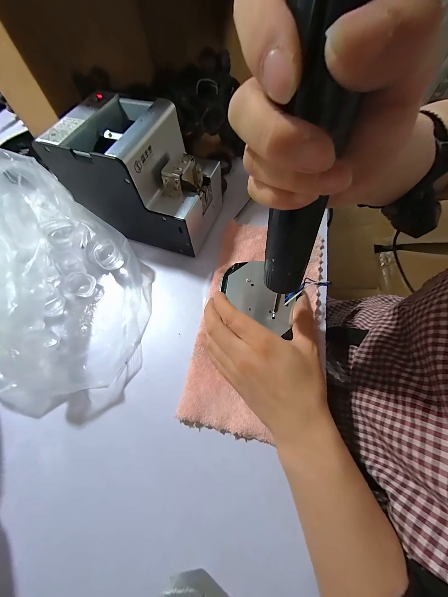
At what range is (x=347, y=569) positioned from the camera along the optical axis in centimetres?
15.7

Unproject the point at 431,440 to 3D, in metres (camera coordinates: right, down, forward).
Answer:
(0.163, 0.111, 0.173)

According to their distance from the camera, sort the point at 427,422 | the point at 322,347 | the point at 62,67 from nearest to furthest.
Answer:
the point at 427,422, the point at 322,347, the point at 62,67

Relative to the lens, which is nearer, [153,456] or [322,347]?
[322,347]

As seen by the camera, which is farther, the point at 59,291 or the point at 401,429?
the point at 59,291

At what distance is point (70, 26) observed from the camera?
1.381 ft

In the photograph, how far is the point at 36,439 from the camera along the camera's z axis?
295 mm

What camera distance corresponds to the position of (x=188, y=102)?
44.7 centimetres

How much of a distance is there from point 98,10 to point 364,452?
0.803 meters

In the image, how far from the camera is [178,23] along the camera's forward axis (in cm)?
49.3

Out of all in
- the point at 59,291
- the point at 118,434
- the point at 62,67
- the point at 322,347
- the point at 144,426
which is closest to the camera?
the point at 322,347

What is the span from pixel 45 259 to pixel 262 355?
1.066ft

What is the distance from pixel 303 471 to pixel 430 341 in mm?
159

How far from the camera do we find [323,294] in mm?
303

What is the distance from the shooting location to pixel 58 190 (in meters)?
0.298

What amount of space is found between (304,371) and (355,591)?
5.70 inches

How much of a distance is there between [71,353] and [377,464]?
0.360m

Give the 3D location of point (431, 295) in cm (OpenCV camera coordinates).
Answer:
(20.8, -0.3, 22.1)

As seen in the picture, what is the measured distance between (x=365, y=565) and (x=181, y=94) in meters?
0.692

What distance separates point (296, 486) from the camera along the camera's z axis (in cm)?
18.3

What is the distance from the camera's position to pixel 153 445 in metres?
0.399

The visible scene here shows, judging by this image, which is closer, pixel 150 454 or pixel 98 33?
pixel 150 454

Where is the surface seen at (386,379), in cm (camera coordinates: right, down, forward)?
(17.0, 8.5, 23.0)
